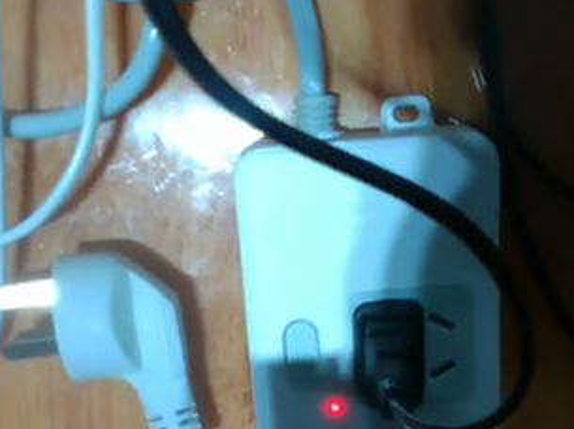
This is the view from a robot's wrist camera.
If the white plug at (x=117, y=311) tows the red light behind it, which way is the pair heading in the image, left or right?
a. right
b. left
b
Someone named the side of the black plug at (x=388, y=320) that the white plug at (x=117, y=311) is on and got it wrong. Which side did they name, left or right?
a. right
b. left
a
Would the black plug at (x=388, y=320) be on the right or left hand side of a person facing the camera head-on?
a. left
b. right
a
